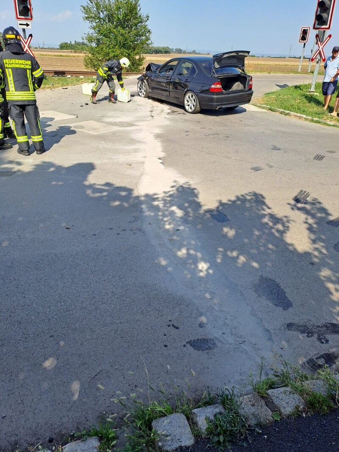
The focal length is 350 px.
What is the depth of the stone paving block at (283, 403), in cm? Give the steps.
Opposite edges: (271, 389), (290, 415)
True size: about 21.6 cm
Size in the image = sqrt((290 - 271)^2 + (415 - 389)^2) = 32 px
Distance = focal length * true size / size in the image = 350 * 21.6 / 32 = 236.3 cm
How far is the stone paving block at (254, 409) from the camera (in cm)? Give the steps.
Opposite edges: (245, 395), (263, 424)
True size: about 22.1 cm
Size in the image = sqrt((263 - 245)^2 + (424 - 395)^2) = 34 px
Distance = focal length * true size / size in the image = 350 * 22.1 / 34 = 227.5 cm
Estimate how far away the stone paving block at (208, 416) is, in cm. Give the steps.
Opposite edges: (222, 405), (198, 430)
True size: about 21.4 cm
Size in the image = sqrt((222 - 198)^2 + (430 - 405)^2) = 35 px
Distance = focal length * true size / size in the image = 350 * 21.4 / 35 = 214.0 cm
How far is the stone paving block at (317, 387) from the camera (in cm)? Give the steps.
Opposite edges: (307, 383), (326, 388)
True size: about 14.2 cm
Size in the image = sqrt((326 - 307)^2 + (388 - 383)^2) = 20 px
Distance = focal length * true size / size in the image = 350 * 14.2 / 20 = 248.5 cm
